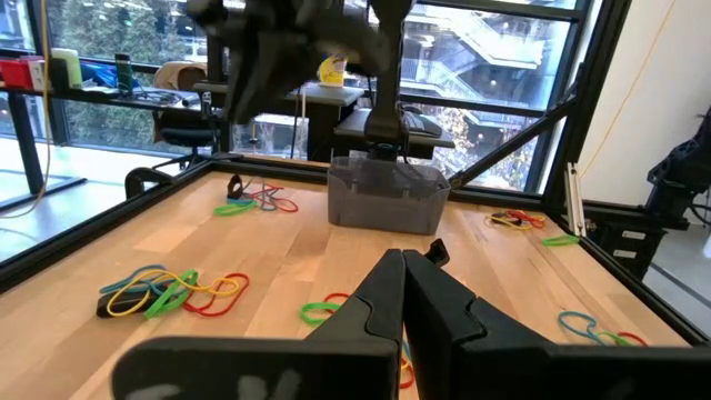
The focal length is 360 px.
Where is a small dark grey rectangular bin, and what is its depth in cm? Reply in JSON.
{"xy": [386, 195], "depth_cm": 55.2}
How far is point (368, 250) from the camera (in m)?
0.509
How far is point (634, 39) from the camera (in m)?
2.577
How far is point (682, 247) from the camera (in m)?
2.917
